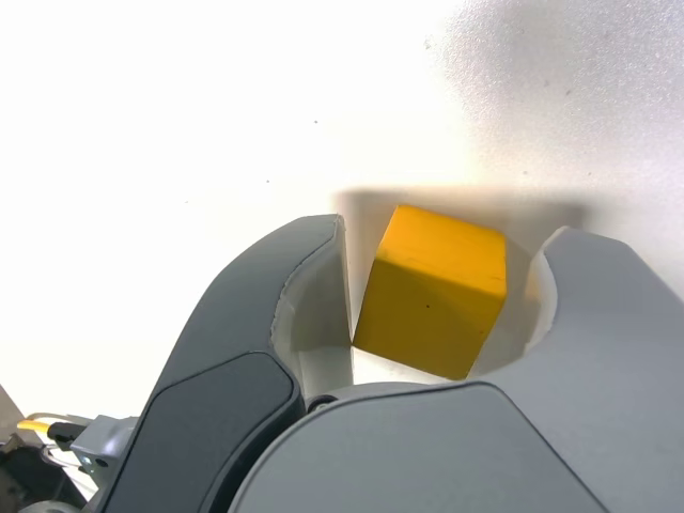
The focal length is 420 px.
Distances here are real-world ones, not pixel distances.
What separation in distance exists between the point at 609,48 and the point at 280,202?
122 mm

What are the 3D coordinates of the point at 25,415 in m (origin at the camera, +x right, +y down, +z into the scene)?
(-0.286, 0.144, 0.377)

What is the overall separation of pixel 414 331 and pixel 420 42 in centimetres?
9.1

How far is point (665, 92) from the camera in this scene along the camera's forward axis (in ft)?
0.382

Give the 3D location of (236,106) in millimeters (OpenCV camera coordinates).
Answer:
(-39, -58, 159)

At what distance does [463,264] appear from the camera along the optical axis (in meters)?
0.129

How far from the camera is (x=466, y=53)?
4.98 inches

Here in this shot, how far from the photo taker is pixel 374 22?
0.426 ft

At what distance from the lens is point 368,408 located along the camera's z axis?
0.061 metres

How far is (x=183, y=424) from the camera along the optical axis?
0.218ft

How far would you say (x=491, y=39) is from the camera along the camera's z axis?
0.123 m

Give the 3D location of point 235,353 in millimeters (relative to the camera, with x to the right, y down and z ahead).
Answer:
(-19, 18, 77)

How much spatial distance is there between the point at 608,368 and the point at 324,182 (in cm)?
12.0

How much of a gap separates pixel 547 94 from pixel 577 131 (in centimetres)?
1.5

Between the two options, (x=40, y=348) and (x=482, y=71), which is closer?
(x=482, y=71)

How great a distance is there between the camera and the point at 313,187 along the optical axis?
0.546ft

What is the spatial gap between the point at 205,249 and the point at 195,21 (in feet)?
0.321

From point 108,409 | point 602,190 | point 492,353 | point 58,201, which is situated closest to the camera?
point 602,190

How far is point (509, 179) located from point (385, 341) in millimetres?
69

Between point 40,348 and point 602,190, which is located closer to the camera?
point 602,190

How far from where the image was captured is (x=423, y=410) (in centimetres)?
6.0

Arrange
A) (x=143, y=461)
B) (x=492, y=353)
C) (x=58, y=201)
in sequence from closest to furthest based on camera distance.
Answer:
(x=143, y=461) < (x=492, y=353) < (x=58, y=201)
